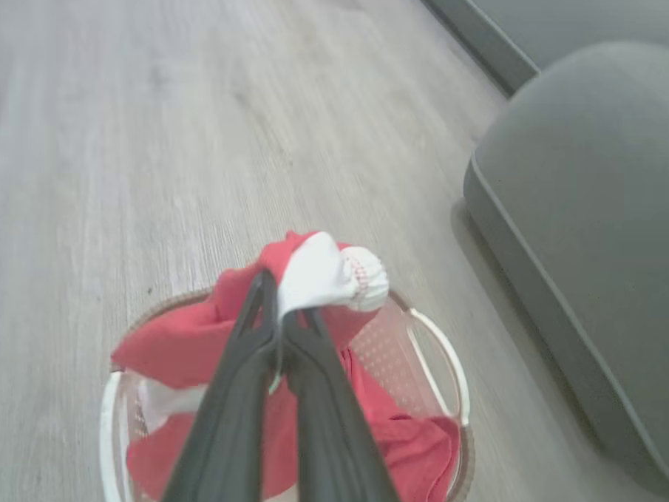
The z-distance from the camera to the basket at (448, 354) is 36.2 centimeters.
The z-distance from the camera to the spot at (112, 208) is 51.2 centimeters.
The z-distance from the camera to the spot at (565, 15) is 89.0 centimeters.
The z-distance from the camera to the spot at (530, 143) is 54.9 centimeters.
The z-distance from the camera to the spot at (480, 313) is 63.8 centimeters.
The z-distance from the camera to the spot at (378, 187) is 72.4 centimeters.
